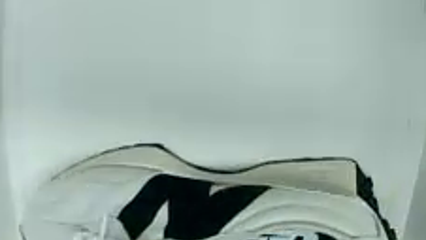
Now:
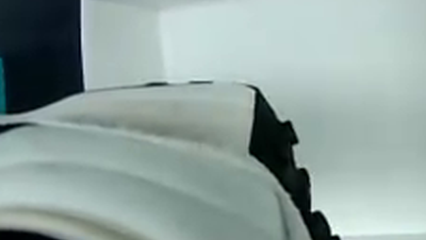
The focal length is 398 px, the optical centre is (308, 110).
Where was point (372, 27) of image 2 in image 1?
[319, 26]
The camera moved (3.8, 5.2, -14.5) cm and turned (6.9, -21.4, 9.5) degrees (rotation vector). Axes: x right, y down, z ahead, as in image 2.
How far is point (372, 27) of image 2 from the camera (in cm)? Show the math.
Match in image 1: (319, 26)
Lens distortion: small
With the camera's turn undone = (319, 26) rotated by (-6.9, 21.4, -9.5) degrees = (463, 57)
Shift in x = 463 − 372 = 91 px
Pixels from centre = 463 − 308 = 155 px
Depth = (focal length × move right − pixels from centre × move ahead) ÷ shift = (398 × 3.8 − 155 × (-14.5)) ÷ 91 = (1512.4 − (-2247.5)) ÷ 91 = 3759.9 ÷ 91 = 41.3 cm
